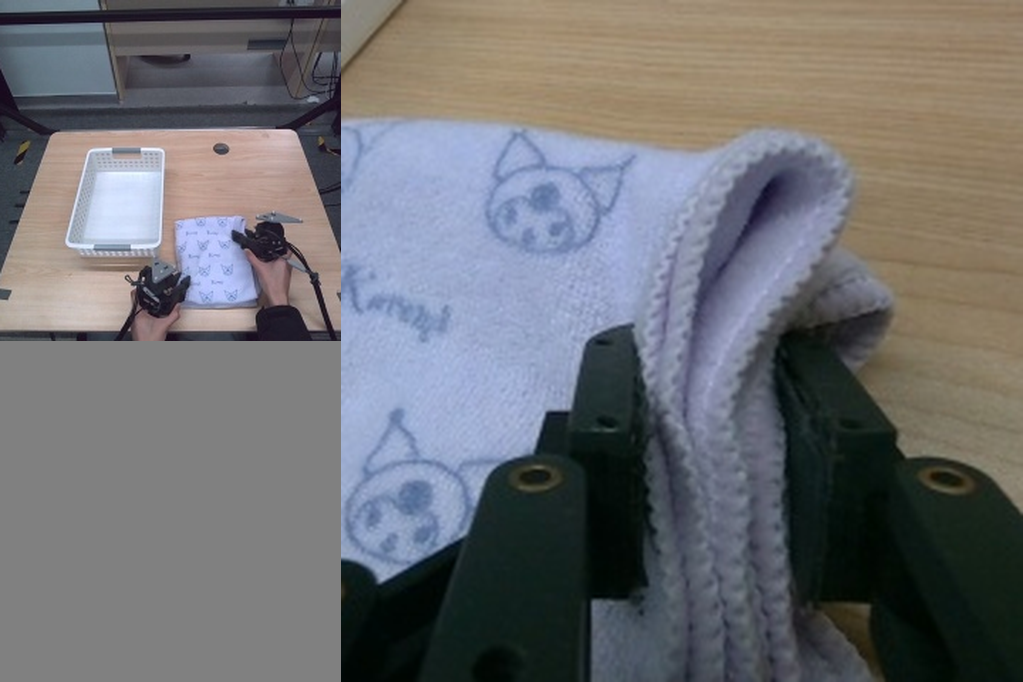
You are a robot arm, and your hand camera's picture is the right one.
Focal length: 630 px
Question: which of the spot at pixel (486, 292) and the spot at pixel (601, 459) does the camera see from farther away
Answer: spot at pixel (486, 292)

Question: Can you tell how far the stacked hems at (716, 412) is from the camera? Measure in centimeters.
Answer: 8.3

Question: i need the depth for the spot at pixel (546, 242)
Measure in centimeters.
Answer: 9.6

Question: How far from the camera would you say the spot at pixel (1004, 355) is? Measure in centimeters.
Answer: 11.3

